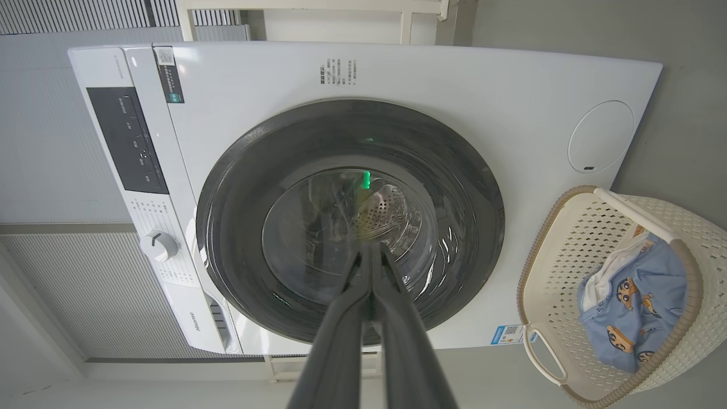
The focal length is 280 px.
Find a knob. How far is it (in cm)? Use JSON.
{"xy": [157, 245], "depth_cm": 42.7}
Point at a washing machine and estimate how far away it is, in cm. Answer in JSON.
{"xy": [293, 149], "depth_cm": 34.8}
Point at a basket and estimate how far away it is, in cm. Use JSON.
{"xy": [594, 217], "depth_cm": 41.2}
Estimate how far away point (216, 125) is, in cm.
35.8
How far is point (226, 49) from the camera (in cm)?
31.8
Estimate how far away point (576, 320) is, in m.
0.457
